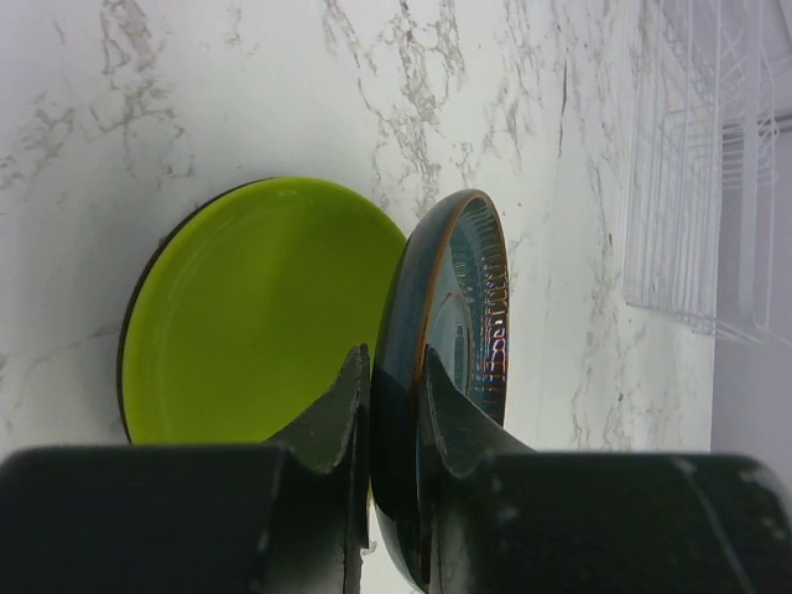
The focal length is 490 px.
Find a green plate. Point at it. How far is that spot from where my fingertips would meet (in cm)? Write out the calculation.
Where the fingertips would meet: pixel (397, 359), depth ≈ 14.9 cm
Green plate: pixel (251, 306), depth ≈ 20.1 cm
Forward = object depth − fingertip depth = 20.1 − 14.9 = 5.2 cm
Right of the fingertips ≈ -6.1 cm
Down from the fingertips ≈ -1.6 cm
Distance = √(forward² + right² + down²) = √(5.2² + (-6.1)² + (-1.6)²) = 8.2 cm
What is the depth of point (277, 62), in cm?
22.8
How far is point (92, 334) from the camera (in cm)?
17.5
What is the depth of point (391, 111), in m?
0.278
